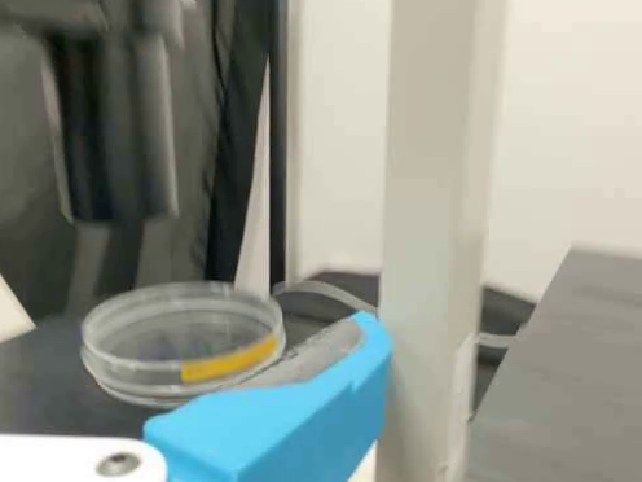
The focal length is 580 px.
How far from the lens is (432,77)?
152 millimetres

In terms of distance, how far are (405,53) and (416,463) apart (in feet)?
0.397

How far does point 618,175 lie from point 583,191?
5.0cm

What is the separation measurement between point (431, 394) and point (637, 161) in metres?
0.806

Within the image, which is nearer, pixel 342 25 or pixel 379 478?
pixel 379 478

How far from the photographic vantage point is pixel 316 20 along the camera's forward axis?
1.006 m

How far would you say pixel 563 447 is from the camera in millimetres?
261

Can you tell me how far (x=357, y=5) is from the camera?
96.8cm

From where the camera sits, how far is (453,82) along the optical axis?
0.493 feet

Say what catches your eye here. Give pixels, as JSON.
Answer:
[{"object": "dish", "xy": [122, 367]}]

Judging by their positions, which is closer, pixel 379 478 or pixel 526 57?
pixel 379 478

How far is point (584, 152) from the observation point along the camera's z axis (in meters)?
0.877

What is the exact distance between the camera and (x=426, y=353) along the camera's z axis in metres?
0.171

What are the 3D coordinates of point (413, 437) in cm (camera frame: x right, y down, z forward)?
(2.9, 6.1, 18.0)

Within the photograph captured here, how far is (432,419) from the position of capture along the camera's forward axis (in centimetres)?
17.6

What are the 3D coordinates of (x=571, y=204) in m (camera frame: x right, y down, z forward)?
(0.377, -0.055, 0.900)

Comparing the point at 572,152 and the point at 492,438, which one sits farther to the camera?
the point at 572,152

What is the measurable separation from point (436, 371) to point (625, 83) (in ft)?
2.663
